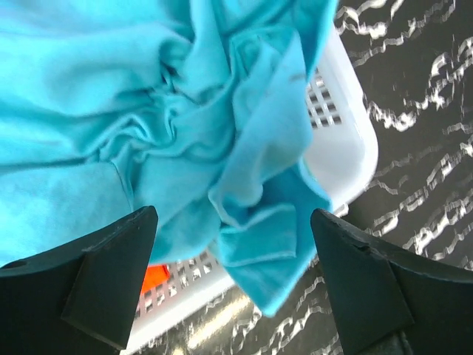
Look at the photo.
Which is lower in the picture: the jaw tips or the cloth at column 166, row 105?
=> In the picture, the jaw tips appear lower than the cloth at column 166, row 105.
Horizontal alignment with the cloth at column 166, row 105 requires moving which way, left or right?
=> left
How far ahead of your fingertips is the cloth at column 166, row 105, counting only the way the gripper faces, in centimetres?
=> That'd be 6.6 cm.
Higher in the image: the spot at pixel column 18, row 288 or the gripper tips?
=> The gripper tips are higher in the image.
